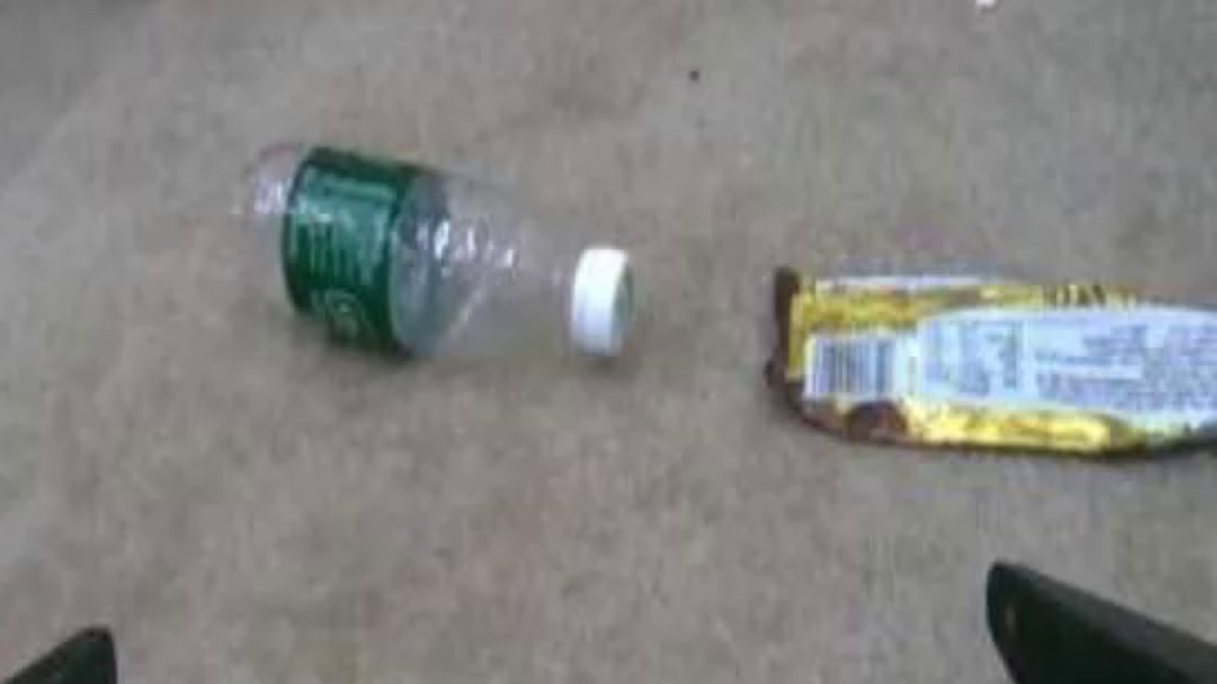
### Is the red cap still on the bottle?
The cap is on, but it's white.

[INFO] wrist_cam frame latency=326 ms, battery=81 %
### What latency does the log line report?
The log line reports a latency of 326 ms.

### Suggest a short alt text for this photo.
Plastic bottle and snack wrapper on a brownish surface

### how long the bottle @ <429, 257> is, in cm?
15

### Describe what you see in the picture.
A clear plastic bottle with a green label lies on its side to the left of a yellow and brown wrapper with a barcode, with two dark gripper tips showing at the bottom corners.

